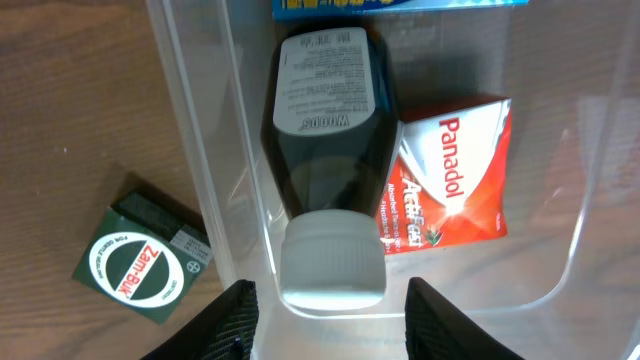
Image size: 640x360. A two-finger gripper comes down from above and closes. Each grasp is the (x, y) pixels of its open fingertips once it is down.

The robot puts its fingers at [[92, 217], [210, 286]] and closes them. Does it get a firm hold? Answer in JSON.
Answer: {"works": true}

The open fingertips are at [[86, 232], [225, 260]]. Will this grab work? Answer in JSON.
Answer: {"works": true}

